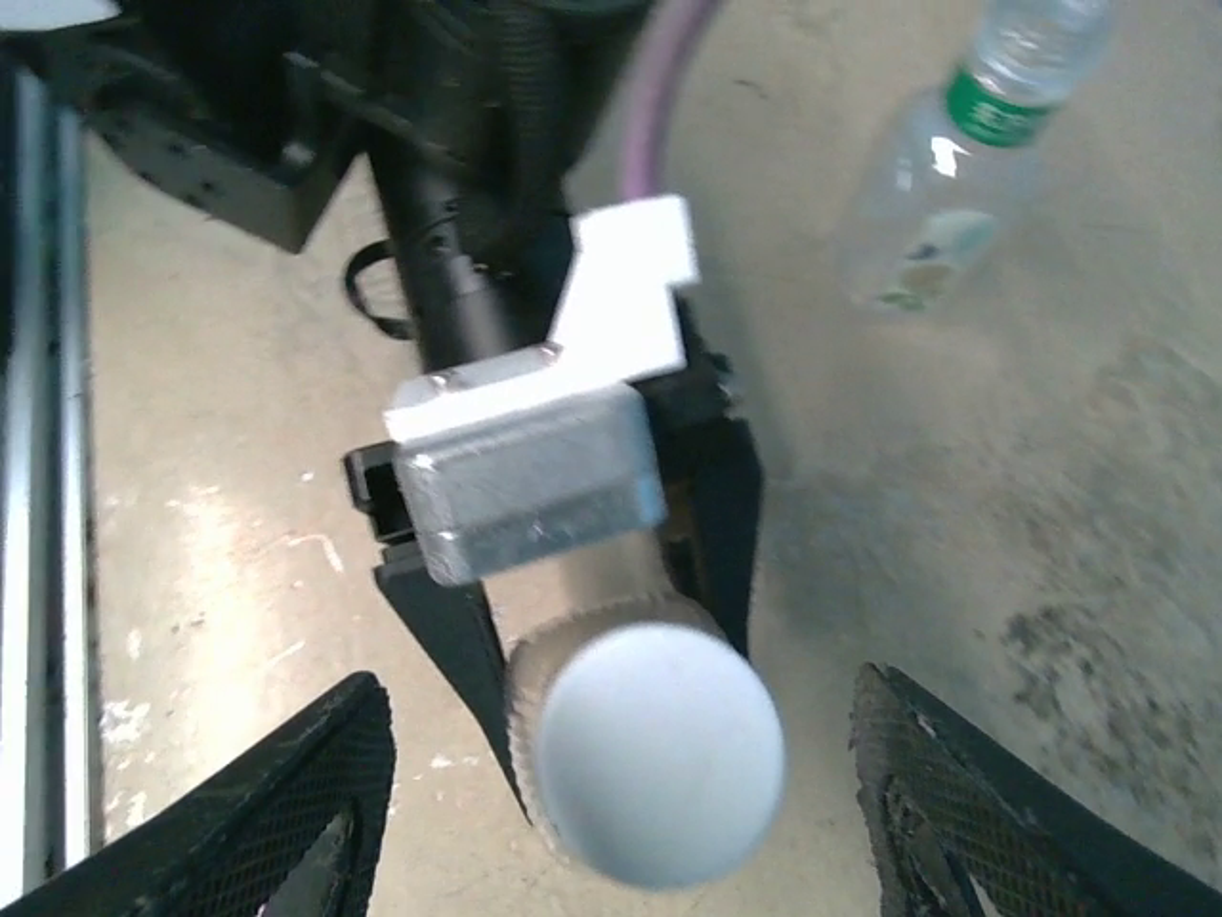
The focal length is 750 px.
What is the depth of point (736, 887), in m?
0.29
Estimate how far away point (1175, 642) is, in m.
0.33
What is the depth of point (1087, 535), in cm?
34.8
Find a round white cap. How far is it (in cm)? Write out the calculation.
Pixel: (659, 740)
Opposite edges: (533, 756), (783, 756)
Size in pixels = 783 - 533 = 250 px
Physical size ≈ 3.8 cm
Distance from the camera = focal length * physical size / size in pixels = 750 * 3.8 / 250 = 11.4 cm
